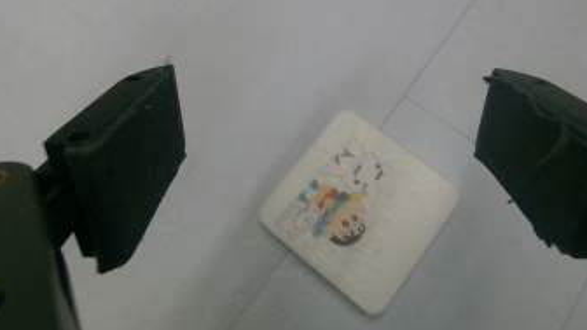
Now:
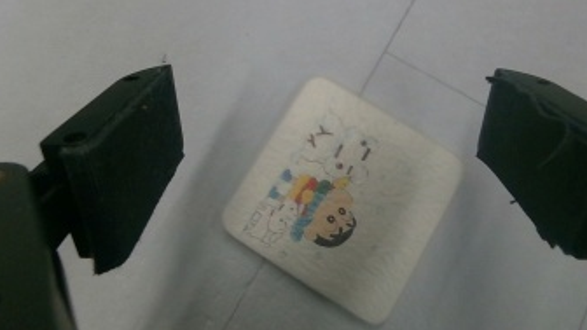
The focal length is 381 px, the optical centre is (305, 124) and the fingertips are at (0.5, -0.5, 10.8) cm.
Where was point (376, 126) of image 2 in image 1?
[390, 154]
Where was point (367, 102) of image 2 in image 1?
[385, 134]
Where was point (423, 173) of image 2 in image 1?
[425, 196]
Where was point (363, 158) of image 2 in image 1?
[376, 178]
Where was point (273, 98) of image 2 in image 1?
[310, 124]
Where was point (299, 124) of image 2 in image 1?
[328, 146]
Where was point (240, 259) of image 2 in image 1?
[269, 247]
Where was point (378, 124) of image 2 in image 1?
[391, 153]
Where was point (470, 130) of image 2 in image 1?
[469, 166]
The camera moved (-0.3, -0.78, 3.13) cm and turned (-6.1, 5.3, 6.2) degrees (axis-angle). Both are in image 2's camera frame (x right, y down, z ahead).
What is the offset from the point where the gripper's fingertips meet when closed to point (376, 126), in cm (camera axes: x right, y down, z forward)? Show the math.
Same point in image 1: (390, 154)
Lens distortion: small
Corrected for the turn = (390, 154) rotated by (6.1, -5.3, -6.2) degrees = (354, 106)
Disparity in x = 354 - 376 = -22 px
Pixels from centre = 354 - 305 = 49 px
Depth = (focal length * move right - pixels from centre * move ahead) / disparity = (381 * (-0.3) - 49 * 3.13) / (-22) = (-114.3 - 153.37) / (-22) = -267.67 / (-22) = 12.2 cm
Right of the camera = (x - centre x) * depth / focal length = (376 - 305) * 12.2 / 381 = 2.3 cm
Down from the camera = (y - centre y) * depth / focal length = (126 - 124) * 12.2 / 381 = 0.1 cm
Offset = (right, down, depth) - fingertips = (2.3, 0.1, 12.2) - (0.5, -0.5, 10.8) = (1.8, 0.6, 1.4) cm
Would the fingertips close on that exact spot? maybe
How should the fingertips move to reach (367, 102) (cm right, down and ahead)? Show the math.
Same point in image 1: (385, 134)
Lens distortion: small
Corrected for the turn = (385, 134) rotated by (6.1, -5.3, -6.2) degrees = (347, 87)
Disparity in x = 347 - 367 = -20 px
Pixels from centre = 347 - 305 = 42 px
Depth = (focal length * move right - pixels from centre * move ahead) / disparity = (381 * (-0.3) - 42 * 3.13) / (-20) = (-114.3 - 131.46) / (-20) = -245.76 / (-20) = 12.3 cm
Right of the camera = (x - centre x) * depth / focal length = (367 - 305) * 12.3 / 381 = 2.0 cm
Down from the camera = (y - centre y) * depth / focal length = (102 - 124) * 12.3 / 381 = -0.7 cm
Offset = (right, down, depth) - fingertips = (2.0, -0.7, 12.3) - (0.5, -0.5, 10.8) = (1.5, -0.2, 1.5) cm
Would the fingertips close on that exact spot? maybe
